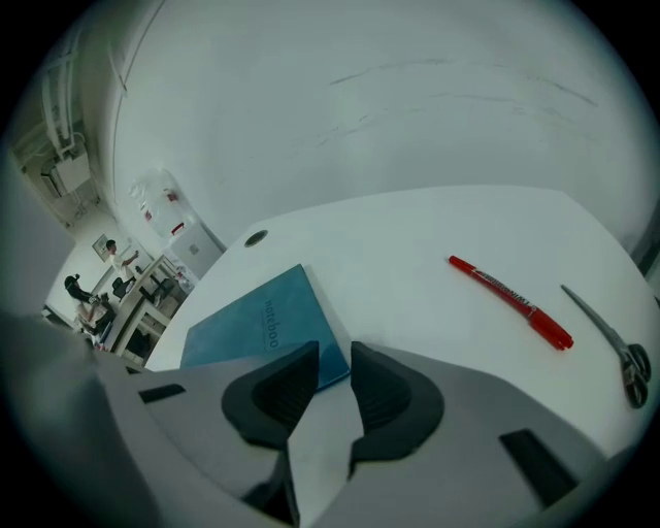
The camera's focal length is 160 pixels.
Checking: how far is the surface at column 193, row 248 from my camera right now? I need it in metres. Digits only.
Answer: 0.873
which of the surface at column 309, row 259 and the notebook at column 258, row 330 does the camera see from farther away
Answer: surface at column 309, row 259
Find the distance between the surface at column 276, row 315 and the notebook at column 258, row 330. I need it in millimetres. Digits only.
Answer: 27
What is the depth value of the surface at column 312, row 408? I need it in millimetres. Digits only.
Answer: 94
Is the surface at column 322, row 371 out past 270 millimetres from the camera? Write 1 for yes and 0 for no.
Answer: 0
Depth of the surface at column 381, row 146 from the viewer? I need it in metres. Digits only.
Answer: 0.401
